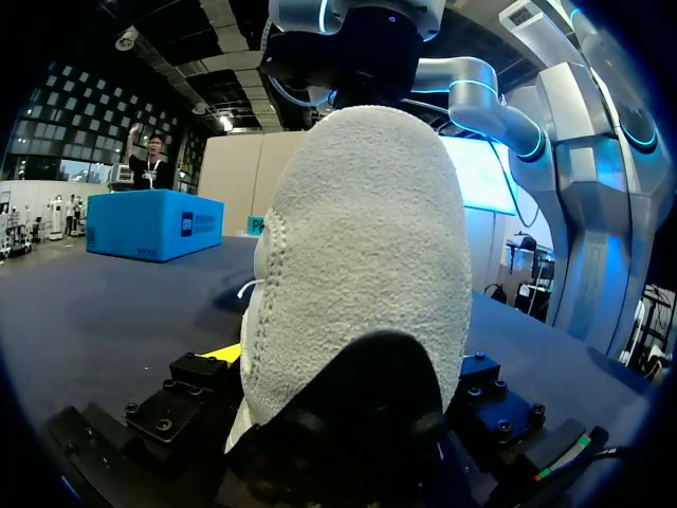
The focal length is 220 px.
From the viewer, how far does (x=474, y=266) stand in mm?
2308

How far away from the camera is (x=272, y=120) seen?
15.649 feet

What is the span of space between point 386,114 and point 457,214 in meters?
0.043

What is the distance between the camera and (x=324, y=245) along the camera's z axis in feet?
0.200

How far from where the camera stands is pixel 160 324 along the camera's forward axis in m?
0.146

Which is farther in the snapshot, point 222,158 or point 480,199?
point 222,158

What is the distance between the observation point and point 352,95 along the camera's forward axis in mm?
148

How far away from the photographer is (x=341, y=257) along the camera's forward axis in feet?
0.197

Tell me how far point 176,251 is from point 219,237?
0.913 feet

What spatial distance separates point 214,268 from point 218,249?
23.4 centimetres

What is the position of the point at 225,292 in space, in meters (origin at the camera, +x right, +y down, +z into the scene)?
(-0.142, 0.043, 0.260)

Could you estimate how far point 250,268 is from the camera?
0.412 metres

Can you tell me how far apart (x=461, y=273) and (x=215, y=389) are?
0.322 ft

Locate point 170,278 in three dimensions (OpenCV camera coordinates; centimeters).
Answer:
(-24.7, 2.9, 26.6)

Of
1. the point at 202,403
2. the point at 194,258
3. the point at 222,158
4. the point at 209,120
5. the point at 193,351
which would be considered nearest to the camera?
the point at 202,403

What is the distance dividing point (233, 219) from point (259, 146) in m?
0.894

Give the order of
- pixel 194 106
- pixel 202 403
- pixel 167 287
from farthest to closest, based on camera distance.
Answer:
pixel 194 106
pixel 167 287
pixel 202 403

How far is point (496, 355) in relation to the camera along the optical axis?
15.8 cm

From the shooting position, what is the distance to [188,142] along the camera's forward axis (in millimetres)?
4502

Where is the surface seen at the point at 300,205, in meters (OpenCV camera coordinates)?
(-0.011, -0.016, 0.065)

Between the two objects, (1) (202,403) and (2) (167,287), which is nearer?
(1) (202,403)

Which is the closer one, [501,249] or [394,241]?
[394,241]

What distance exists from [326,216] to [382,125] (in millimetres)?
39
